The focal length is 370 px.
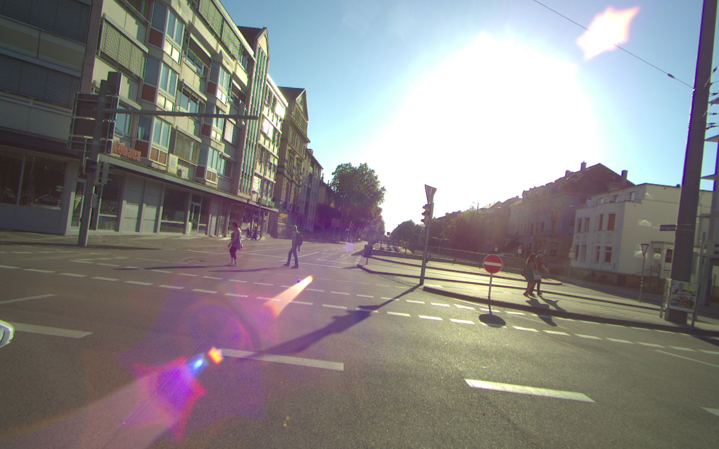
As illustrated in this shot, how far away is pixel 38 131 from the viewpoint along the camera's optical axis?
15.2 m

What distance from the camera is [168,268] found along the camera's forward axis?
34.5 feet

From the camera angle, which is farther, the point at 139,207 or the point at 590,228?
the point at 590,228

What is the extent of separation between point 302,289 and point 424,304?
3.29 meters

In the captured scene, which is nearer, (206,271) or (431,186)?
(206,271)

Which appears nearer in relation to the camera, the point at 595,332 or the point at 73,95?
the point at 595,332

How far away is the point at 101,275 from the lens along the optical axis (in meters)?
8.18

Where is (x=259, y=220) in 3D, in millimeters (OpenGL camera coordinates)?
(-10114, 1372, -36747)

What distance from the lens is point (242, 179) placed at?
112 ft

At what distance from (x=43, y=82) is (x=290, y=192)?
39.4 m

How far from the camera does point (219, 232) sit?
1261 inches

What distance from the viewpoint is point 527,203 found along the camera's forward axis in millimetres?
74991

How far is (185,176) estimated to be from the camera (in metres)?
25.5

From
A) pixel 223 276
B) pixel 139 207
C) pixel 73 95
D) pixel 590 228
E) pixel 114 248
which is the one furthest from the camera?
pixel 590 228

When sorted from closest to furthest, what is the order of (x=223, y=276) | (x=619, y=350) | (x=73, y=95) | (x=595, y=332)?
(x=619, y=350), (x=595, y=332), (x=223, y=276), (x=73, y=95)

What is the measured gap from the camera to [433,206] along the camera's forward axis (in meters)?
14.6

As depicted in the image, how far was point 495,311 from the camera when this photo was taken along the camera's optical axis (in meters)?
10.0

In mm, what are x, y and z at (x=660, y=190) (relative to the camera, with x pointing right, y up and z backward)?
(33281, 4700, -41125)

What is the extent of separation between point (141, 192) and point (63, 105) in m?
6.53

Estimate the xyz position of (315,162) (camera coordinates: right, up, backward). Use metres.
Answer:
(-9.62, 14.58, -77.19)

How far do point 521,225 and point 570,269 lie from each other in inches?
1105

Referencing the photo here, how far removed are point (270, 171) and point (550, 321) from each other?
3836cm

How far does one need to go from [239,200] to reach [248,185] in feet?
10.7
